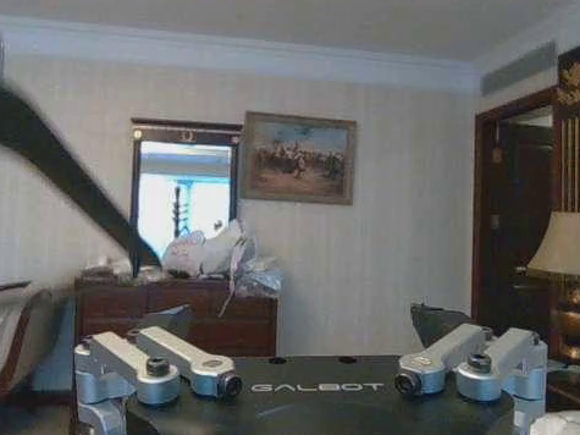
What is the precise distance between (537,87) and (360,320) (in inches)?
76.91

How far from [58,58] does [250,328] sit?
2.169 meters

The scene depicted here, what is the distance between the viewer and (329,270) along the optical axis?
11.440 ft

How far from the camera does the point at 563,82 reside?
2.777m

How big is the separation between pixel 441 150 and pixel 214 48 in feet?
6.053

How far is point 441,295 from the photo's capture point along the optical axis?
3.659 m

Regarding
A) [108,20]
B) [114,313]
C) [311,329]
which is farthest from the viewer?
[311,329]

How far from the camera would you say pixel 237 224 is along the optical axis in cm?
304.0

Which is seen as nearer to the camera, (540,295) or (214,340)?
(214,340)

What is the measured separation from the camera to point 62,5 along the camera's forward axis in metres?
2.853

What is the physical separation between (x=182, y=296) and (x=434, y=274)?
191.1 centimetres

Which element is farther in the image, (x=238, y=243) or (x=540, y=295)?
(x=540, y=295)

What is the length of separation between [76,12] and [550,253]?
3.050 metres

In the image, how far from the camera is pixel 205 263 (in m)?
2.968

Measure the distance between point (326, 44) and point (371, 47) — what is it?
0.324 metres

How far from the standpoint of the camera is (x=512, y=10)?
110.65 inches

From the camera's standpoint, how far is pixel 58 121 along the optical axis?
309.1 centimetres

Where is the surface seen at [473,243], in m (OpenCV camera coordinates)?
(1.381, 0.197, 3.670)

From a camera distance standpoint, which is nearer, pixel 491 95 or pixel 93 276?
pixel 93 276

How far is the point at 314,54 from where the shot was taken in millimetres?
3480

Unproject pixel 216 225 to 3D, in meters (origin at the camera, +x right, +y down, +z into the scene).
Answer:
(-0.500, 0.053, 3.286)

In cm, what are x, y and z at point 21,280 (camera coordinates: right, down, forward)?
(-172.9, 40.5, 305.1)

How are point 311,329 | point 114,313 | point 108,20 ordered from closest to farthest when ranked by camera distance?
point 114,313
point 108,20
point 311,329
